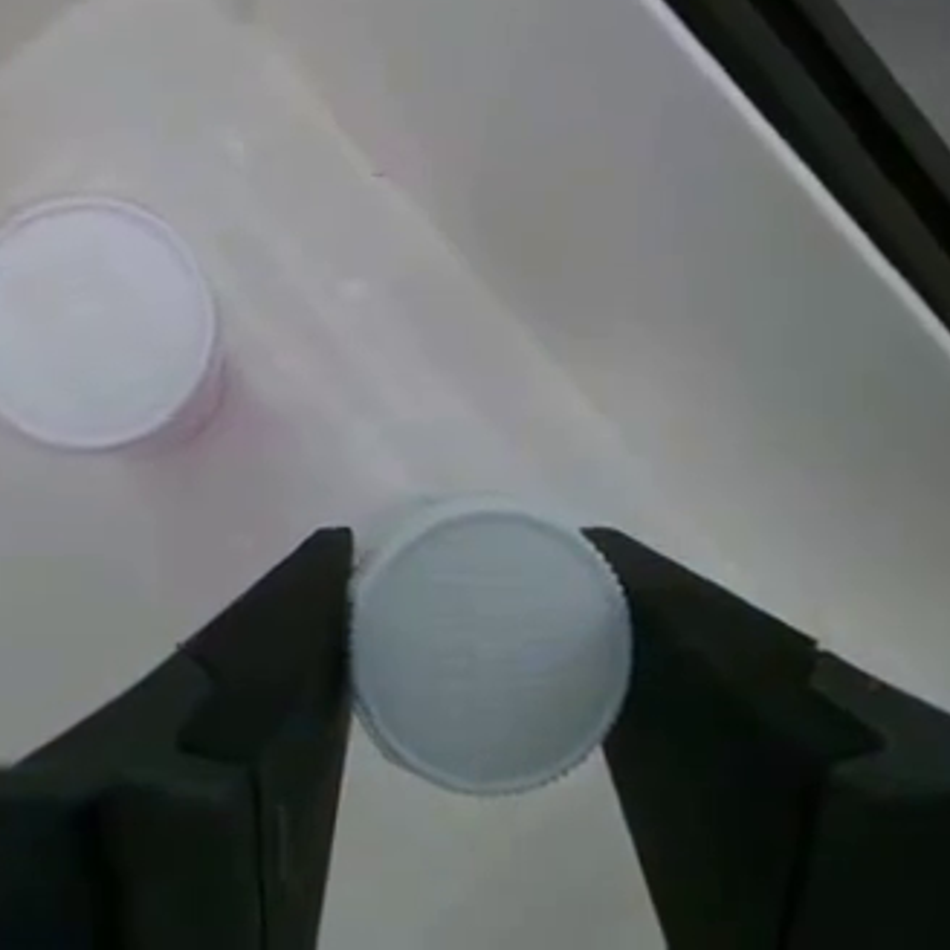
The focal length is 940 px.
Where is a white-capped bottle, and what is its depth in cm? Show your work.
Position in the image: (490, 644)
Endpoints: (489, 502), (489, 795)
Span in pixels = 795 - 502 = 293 px
Physical span ≈ 2.6 cm
Distance = focal length · physical span / span in pixels = 940 · 2.6 / 293 = 8.3 cm
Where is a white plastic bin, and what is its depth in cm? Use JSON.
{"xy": [847, 285], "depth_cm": 9.4}
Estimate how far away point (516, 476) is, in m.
0.164
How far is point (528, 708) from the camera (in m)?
0.083
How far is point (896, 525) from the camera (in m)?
0.119
